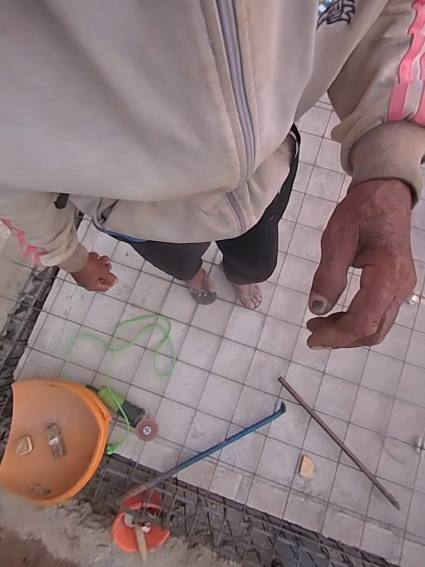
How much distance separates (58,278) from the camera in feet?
4.53

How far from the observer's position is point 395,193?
24.0 cm

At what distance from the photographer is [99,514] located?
1.43 m

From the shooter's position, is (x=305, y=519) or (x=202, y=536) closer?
(x=305, y=519)

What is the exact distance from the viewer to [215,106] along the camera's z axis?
0.585ft

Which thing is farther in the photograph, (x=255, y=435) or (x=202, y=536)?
(x=202, y=536)

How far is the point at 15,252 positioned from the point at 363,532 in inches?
74.77

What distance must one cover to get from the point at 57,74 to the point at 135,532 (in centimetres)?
176.9

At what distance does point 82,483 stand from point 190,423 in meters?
0.44

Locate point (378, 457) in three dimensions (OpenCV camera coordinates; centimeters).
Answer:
(67.7, 71.0, 122.9)

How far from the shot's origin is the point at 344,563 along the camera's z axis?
124.6 centimetres

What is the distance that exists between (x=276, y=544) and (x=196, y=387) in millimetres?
730

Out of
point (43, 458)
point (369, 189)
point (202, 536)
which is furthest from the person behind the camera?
point (202, 536)

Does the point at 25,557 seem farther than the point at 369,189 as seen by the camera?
Yes

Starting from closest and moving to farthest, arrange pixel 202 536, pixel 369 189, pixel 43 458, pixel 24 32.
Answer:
pixel 24 32 → pixel 369 189 → pixel 43 458 → pixel 202 536

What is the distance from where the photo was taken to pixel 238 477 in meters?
1.22

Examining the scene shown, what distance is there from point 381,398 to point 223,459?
70.4cm

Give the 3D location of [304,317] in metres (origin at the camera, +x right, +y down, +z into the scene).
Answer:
(0.401, 0.149, 1.309)

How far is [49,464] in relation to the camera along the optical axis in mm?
1163

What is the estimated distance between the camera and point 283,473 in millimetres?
1234

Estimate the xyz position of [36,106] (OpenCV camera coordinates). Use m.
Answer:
(-0.100, -0.100, 0.170)

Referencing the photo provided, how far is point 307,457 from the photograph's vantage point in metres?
1.24

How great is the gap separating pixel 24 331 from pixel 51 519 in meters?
0.90
